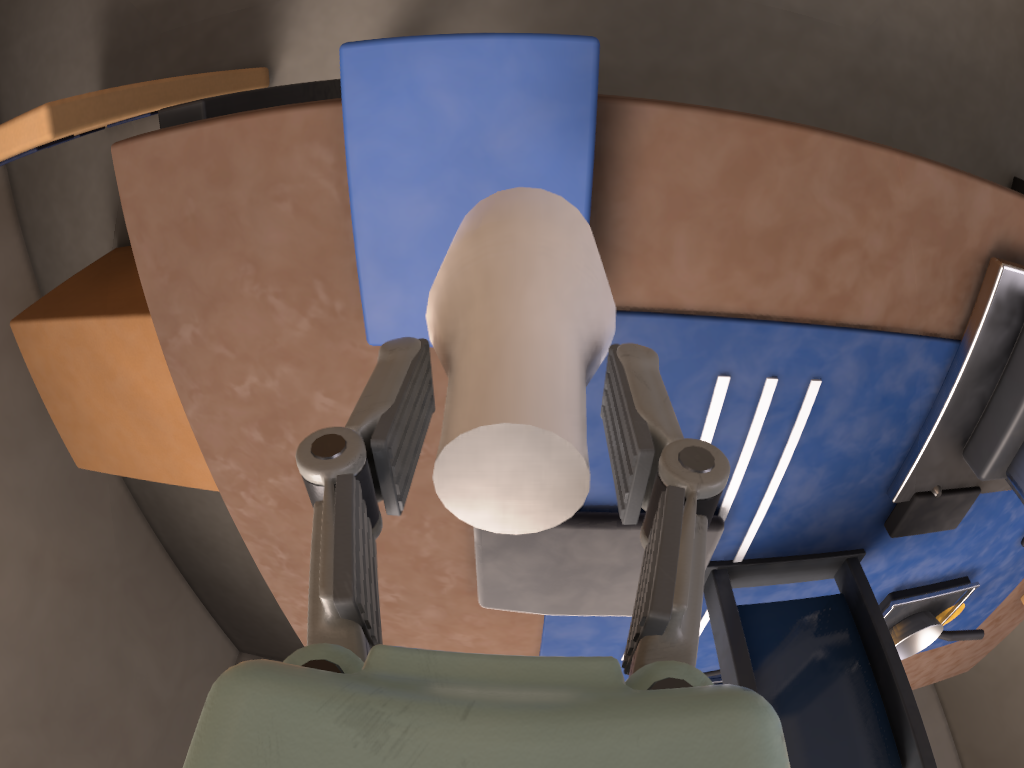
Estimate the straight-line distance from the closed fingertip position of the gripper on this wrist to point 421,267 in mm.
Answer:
233

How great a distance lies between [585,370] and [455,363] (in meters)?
0.033

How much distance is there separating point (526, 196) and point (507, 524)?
122 mm

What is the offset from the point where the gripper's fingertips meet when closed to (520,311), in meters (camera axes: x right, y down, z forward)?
(0.001, -0.023, -0.009)

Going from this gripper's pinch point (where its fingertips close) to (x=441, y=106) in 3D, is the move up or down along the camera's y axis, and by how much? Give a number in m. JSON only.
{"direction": "up", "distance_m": 0.174}

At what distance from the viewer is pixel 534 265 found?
0.137 metres

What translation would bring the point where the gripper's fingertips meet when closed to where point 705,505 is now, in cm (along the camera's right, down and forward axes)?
(3.7, 1.9, -4.0)

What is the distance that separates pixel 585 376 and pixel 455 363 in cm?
3.2

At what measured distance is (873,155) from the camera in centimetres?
32.5

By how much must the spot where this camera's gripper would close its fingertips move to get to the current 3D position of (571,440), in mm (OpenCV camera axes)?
(10, 5, -39)

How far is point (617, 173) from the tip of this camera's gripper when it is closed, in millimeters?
284

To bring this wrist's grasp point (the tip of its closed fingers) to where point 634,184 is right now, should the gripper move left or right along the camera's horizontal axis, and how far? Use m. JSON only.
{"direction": "right", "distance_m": 0.090}

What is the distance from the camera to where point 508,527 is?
0.365ft

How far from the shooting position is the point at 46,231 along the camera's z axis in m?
1.118

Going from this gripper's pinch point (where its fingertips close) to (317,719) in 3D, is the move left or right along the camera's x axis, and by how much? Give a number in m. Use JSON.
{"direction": "left", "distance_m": 0.022}

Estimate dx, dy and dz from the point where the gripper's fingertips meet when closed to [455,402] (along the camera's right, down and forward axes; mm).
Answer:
(-13, -2, -27)

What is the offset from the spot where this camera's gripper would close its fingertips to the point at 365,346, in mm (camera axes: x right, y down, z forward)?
(-132, -39, 315)

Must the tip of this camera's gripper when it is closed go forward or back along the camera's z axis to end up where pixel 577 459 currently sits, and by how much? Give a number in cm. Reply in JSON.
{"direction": "back", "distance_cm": 3.7}

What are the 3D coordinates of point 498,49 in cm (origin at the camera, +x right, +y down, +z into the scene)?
(-0.8, -19.7, 26.2)

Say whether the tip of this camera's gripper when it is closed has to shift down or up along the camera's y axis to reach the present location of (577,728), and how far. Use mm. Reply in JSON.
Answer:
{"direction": "down", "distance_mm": 31}
